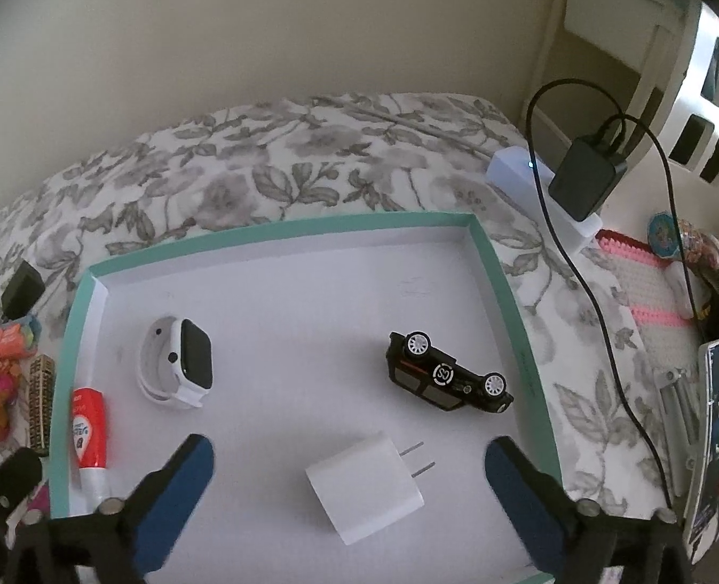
Between the surface at <360, 389> and the surface at <329, 542>, the object deeper in the scene is the surface at <360, 389>.
Between the surface at <510, 536> and the surface at <298, 185>, the object deeper in the scene is the surface at <298, 185>.
Between the surface at <538, 383> and the surface at <376, 559>, the object deeper in the scene is the surface at <538, 383>.
The surface at <376, 559> and the surface at <214, 544> sit about 9.0 cm from each other.
Relative to the camera, the surface at <214, 544> sits at a depth of 12.6 cm.
